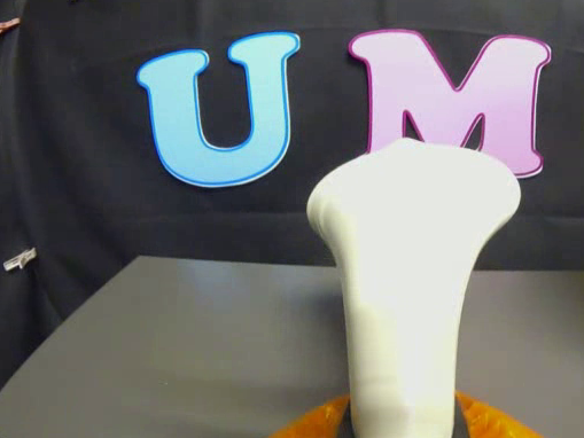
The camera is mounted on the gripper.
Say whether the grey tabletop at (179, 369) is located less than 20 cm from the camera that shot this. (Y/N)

N

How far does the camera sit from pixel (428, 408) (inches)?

About 3.8 in.

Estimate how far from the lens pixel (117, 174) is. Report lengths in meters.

Roughly 0.765 m from the viewpoint.

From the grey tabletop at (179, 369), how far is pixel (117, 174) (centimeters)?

Somewhere around 63.0 cm.

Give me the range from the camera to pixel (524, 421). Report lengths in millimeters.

Somewhere near 157 mm.

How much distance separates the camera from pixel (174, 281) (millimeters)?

396 mm or so.

